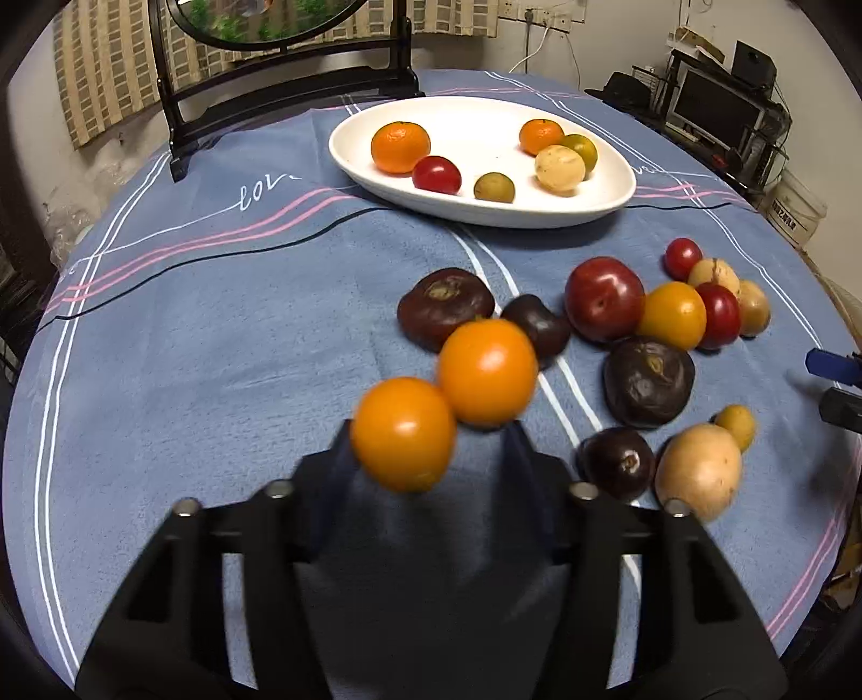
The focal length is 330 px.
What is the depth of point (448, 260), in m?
0.174
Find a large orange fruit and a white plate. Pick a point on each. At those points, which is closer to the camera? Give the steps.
Large orange fruit: at (486, 363), depth ≈ 10.8 cm
White plate: at (474, 132), depth ≈ 28.8 cm
Depths: 10.8 < 28.8
Closer: large orange fruit
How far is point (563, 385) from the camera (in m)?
0.138
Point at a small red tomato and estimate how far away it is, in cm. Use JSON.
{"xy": [435, 173], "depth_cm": 18.6}
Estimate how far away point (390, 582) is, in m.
0.091
